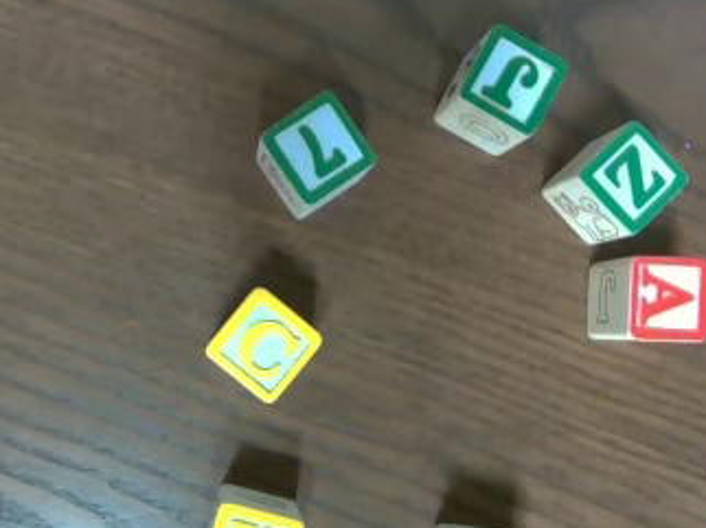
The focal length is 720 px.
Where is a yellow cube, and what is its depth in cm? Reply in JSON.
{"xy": [268, 340], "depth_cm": 24.4}
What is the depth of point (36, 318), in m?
0.271
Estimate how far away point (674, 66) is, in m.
0.282
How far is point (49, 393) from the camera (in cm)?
27.1
